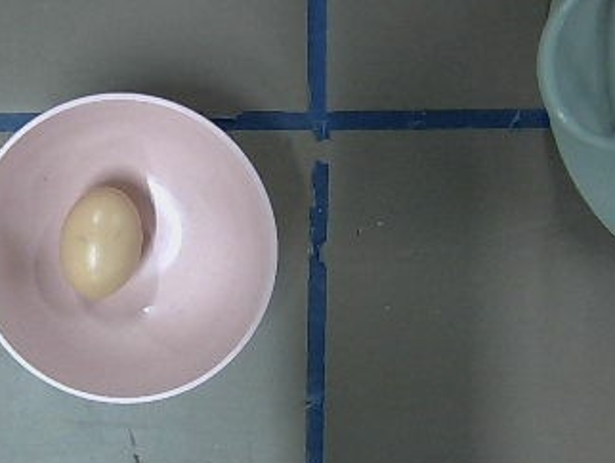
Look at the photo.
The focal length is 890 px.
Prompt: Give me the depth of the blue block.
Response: blue block not visible

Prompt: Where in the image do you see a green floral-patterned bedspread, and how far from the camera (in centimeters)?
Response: not in this picture

Prompt: More than 95 centimeters between the camera and the bowl at x=197, y=295?
Response: nope

Prompt: What's the straight distance from the surface at x=403, y=27 over to the surface at x=323, y=14?
Response: 4.3 centimeters

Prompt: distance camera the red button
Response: no red button in view

